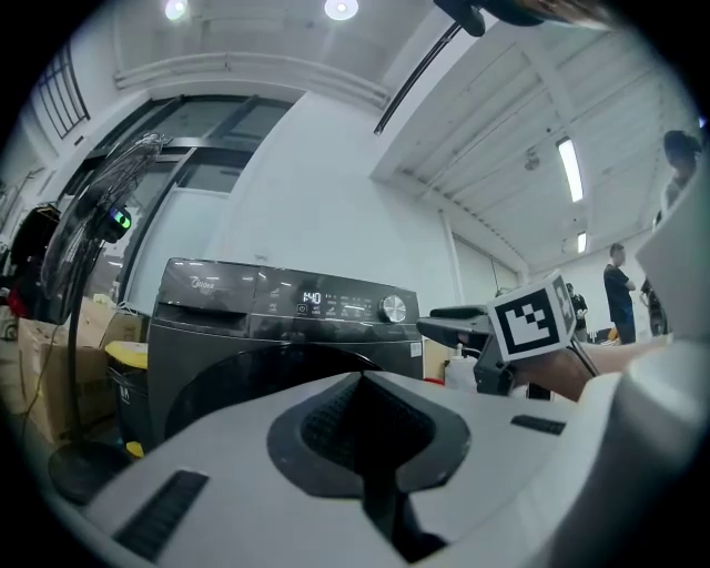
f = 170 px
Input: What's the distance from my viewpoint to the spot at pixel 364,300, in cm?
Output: 34.6 cm
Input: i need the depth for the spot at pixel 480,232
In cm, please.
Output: 240.4 cm
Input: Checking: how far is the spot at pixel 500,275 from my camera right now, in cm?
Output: 286.2 cm
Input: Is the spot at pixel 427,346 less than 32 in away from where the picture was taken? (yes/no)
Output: No
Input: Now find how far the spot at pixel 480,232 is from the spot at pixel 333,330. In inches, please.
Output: 124.4 in
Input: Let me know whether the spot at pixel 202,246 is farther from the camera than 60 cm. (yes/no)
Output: Yes
